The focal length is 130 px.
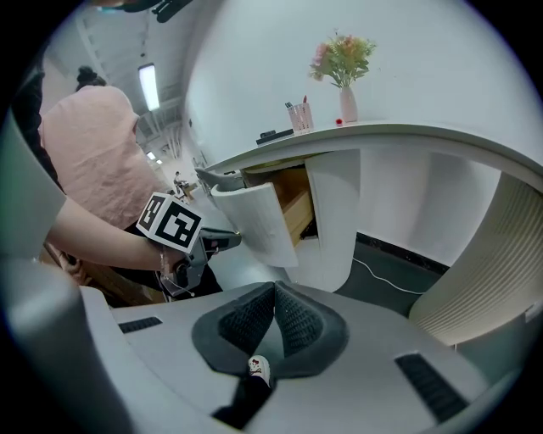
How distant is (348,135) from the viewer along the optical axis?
10.4 cm

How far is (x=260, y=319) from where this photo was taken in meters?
0.08

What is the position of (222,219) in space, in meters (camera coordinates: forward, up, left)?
(1.983, -0.042, 0.811)

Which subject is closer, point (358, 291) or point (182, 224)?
point (182, 224)

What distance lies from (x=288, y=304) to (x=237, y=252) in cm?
122.6

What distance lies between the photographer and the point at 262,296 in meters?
0.08

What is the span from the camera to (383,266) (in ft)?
2.04

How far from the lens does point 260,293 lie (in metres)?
0.08

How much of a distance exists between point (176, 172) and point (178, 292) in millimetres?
5225

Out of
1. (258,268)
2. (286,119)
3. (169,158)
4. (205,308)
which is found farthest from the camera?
(169,158)

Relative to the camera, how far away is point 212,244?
8.67 inches

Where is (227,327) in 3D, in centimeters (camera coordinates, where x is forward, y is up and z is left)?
(5.5, -6.0, 2.5)

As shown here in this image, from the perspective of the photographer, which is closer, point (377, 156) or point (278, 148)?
point (278, 148)

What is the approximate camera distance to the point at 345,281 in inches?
25.86

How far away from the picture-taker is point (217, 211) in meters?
2.37

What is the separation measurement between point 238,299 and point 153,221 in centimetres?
15.8

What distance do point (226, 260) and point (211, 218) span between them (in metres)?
1.30
